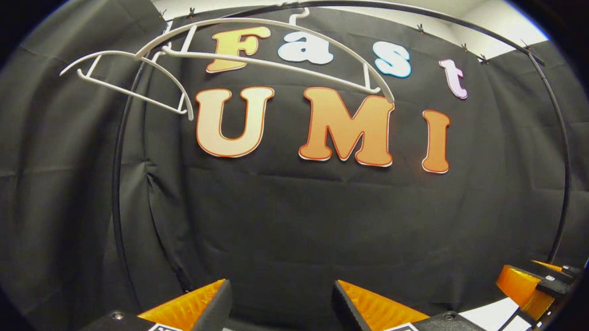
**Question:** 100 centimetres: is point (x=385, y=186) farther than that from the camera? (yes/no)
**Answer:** No.

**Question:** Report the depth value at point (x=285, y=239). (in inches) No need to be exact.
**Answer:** 30 inches or so.

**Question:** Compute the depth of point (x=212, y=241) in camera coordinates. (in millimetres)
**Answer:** Maybe 788 millimetres.

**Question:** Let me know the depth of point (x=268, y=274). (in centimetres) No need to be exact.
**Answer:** Somewhere near 76 centimetres.

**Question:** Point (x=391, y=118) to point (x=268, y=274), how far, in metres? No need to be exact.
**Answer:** About 0.85 metres.

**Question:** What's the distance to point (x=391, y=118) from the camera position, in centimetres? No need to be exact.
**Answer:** It's about 72 centimetres away.

